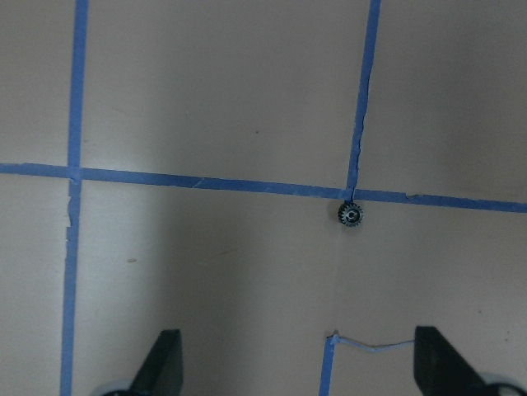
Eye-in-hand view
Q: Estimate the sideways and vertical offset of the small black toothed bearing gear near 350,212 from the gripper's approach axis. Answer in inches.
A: 2.5 inches to the right / 0.9 inches up
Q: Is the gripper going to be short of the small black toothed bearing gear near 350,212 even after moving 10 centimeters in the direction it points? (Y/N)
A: Y
